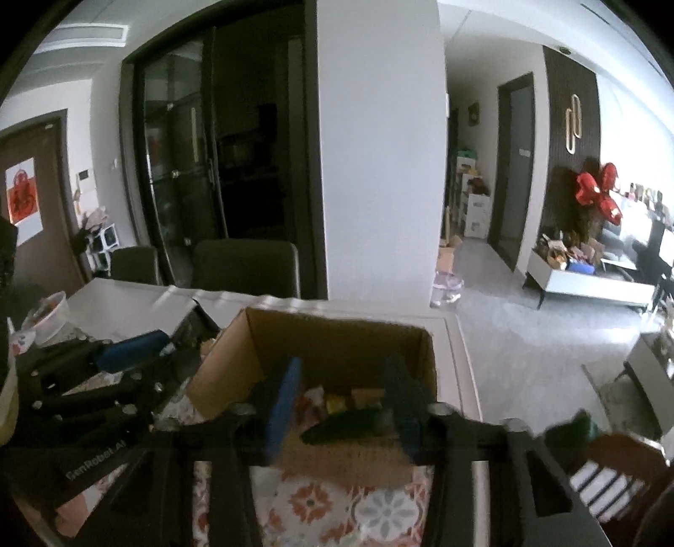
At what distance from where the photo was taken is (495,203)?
268.8 centimetres

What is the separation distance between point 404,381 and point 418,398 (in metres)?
0.012

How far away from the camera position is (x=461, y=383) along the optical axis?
0.380 meters

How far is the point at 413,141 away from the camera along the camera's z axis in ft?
3.348

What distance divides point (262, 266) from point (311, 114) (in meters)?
0.844

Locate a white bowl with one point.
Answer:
[46, 316]

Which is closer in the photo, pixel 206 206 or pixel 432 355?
pixel 432 355

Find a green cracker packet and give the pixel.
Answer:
(350, 423)

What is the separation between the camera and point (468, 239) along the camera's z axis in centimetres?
303.9

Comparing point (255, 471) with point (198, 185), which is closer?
point (255, 471)

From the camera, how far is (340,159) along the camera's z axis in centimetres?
111.9

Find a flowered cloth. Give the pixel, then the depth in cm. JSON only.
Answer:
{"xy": [312, 501], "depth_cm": 23.3}

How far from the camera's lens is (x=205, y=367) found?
23.7cm

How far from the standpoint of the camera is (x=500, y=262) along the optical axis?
8.046 feet

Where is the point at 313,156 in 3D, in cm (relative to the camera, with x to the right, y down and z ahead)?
(-13.2, -63.9, 112.8)

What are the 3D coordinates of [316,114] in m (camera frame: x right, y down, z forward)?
(-0.115, -0.821, 1.014)

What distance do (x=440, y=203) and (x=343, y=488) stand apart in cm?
122.1

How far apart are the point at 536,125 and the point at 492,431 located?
2.654 m

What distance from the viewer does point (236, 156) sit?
4.378 ft

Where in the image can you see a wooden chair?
(611, 463)

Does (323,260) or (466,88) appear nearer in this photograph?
(323,260)
